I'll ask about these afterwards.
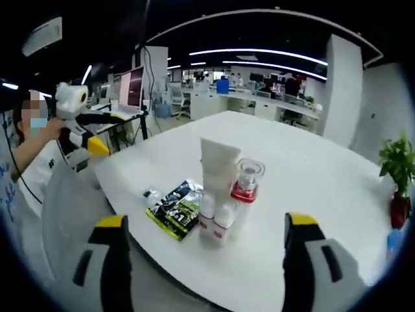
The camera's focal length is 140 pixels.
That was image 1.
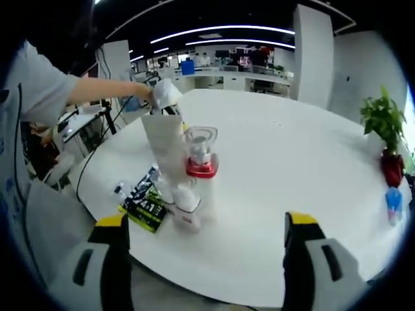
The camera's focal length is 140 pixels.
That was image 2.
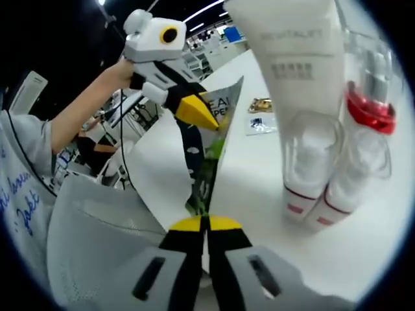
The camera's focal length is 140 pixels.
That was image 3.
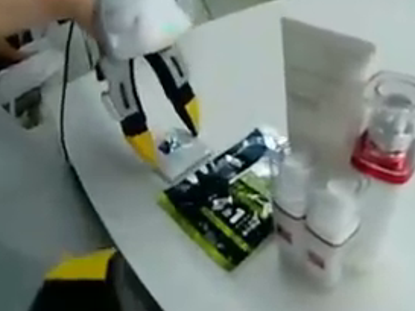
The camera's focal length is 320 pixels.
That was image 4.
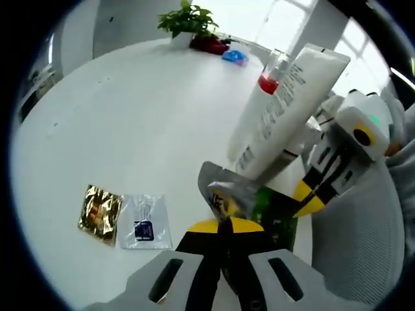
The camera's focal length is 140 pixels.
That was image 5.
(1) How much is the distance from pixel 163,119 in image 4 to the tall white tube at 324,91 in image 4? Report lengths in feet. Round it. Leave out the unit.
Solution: 1
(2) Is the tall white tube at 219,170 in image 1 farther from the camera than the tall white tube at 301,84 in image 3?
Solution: Yes
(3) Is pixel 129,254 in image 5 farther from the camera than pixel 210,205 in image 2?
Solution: No
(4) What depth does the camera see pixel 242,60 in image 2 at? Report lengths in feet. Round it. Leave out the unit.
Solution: 11
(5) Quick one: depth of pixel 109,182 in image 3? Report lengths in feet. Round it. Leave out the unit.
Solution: 4
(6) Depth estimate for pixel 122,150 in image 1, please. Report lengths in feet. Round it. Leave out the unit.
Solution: 2
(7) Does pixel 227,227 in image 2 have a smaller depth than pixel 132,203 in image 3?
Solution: Yes
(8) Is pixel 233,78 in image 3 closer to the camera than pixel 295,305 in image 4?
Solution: No
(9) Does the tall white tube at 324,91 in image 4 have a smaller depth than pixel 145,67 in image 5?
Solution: Yes
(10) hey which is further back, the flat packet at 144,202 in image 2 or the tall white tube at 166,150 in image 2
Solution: flat packet
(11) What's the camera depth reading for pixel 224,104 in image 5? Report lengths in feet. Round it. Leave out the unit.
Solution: 1
